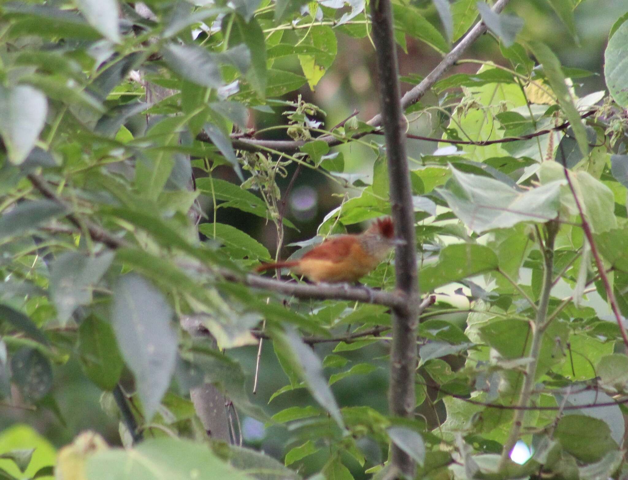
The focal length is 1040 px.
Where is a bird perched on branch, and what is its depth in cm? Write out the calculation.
Location: (344, 255)
Opposite edges: (256, 270), (402, 240)
Span in the image = sqrt((402 - 256)^2 + (270 - 240)^2) = 149 px
True span ≈ 15.5 cm
Depth = focal length * true span / span in the image = 1040 * 15.5 / 149 = 108.2 cm
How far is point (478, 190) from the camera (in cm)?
72.6
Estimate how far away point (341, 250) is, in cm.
108.2
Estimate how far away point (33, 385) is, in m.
0.697
